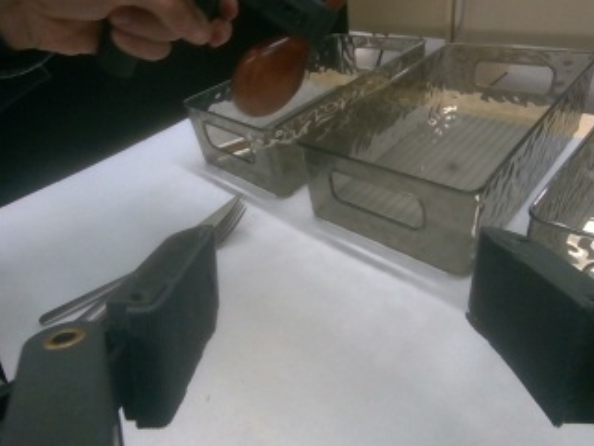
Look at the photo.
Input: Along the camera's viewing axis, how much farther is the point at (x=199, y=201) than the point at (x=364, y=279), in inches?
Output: 5.0 inches
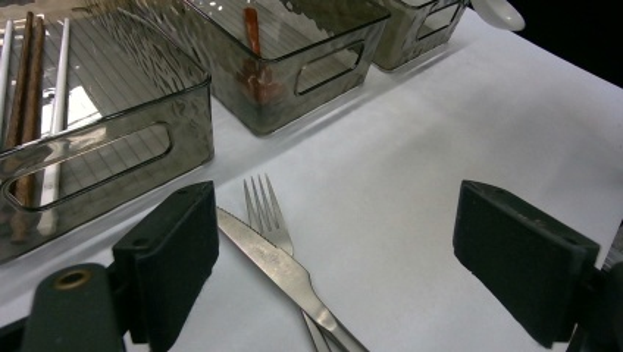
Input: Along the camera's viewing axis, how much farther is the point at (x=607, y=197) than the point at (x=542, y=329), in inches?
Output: 9.5 inches
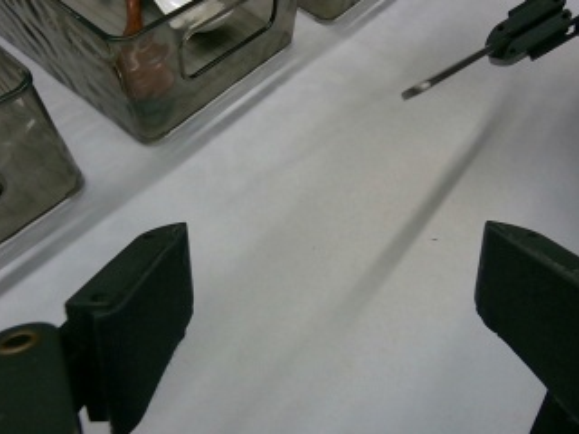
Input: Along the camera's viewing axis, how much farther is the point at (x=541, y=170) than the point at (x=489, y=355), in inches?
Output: 2.7 inches
